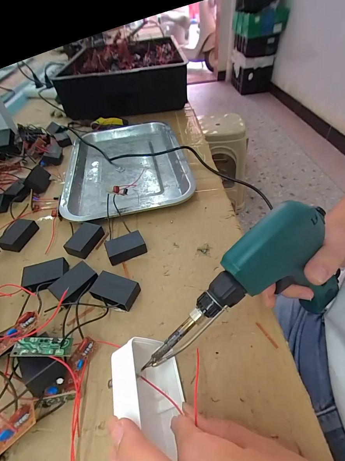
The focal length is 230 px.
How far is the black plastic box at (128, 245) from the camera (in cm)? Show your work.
Edge pixels: (107, 254), (144, 240)
Real size ~ 5.1 cm
Size in pixels = sqrt((144 - 107)**2 + (254 - 240)**2) = 40 px
Depth = focal length * real size / size in pixels = 230 * 5.1 / 40 = 29.3 cm
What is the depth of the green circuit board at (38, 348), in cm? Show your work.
Edge pixels: (13, 347), (71, 347)
Real size ~ 4.9 cm
Size in pixels = 71 - 13 = 58 px
Depth = focal length * real size / size in pixels = 230 * 4.9 / 58 = 19.4 cm
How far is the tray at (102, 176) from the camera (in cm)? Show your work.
Edge pixels: (58, 205), (195, 181)
Real size ~ 25.9 cm
Size in pixels = sqrt((195 - 58)**2 + (205 - 181)**2) = 139 px
Depth = focal length * real size / size in pixels = 230 * 25.9 / 139 = 42.9 cm
